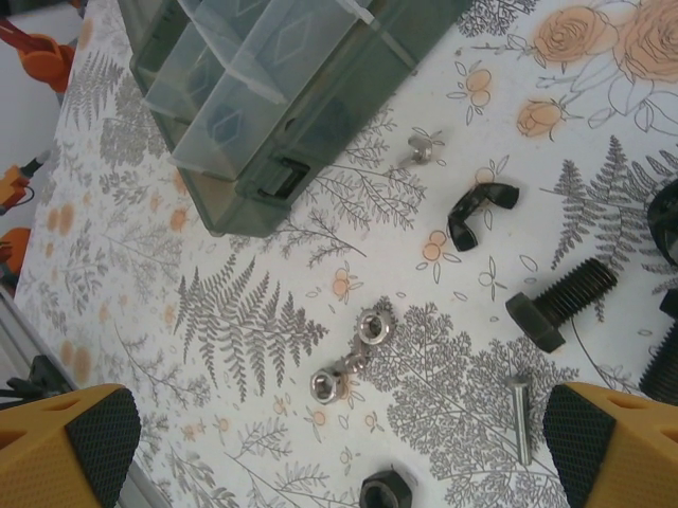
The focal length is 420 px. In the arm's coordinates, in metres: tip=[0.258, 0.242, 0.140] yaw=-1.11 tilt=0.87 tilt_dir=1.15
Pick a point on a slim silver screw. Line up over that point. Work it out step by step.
Slim silver screw: at (516, 383)
Where the gripper would land: (504, 362)
Offset right in the image ≈ 0.006 m
Offset up in the image ≈ -0.008 m
Image right, in the arm's axes = (cos(yaw), sin(yaw)) = (cos(-1.11), sin(-1.11)) = (0.445, -0.896)
Image up, in the arm's axes = (-sin(yaw), cos(yaw)) = (0.896, 0.445)
Move = offset right * image right + offset up * image up = 0.006 * (0.445, -0.896) + (-0.008) * (0.896, 0.445) = (-0.004, -0.009) m
Goal = tip + move = (0.258, 0.242) + (-0.004, -0.009) = (0.254, 0.233) m
Distance to move = sqrt((-0.004)^2 + (-0.009)^2) = 0.010 m
Lined up to begin with (within 0.02 m)? 0.010 < 0.02, so yes
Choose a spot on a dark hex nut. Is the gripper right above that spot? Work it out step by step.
Dark hex nut: at (385, 489)
Where the gripper would land: (504, 362)
Offset right in the image ≈ -0.058 m
Offset up in the image ≈ -0.064 m
Image right, in the arm's axes = (cos(yaw), sin(yaw)) = (cos(-1.11), sin(-1.11)) = (0.445, -0.896)
Image up, in the arm's axes = (-sin(yaw), cos(yaw)) = (0.896, 0.445)
Move = offset right * image right + offset up * image up = -0.058 * (0.445, -0.896) + (-0.064) * (0.896, 0.445) = (-0.083, 0.023) m
Goal = tip + move = (0.258, 0.242) + (-0.083, 0.023) = (0.175, 0.265) m
Distance to move = sqrt((-0.083)^2 + 0.023^2) = 0.086 m
Lined up (within 0.02 m)? 0.086 >= 0.02, so no
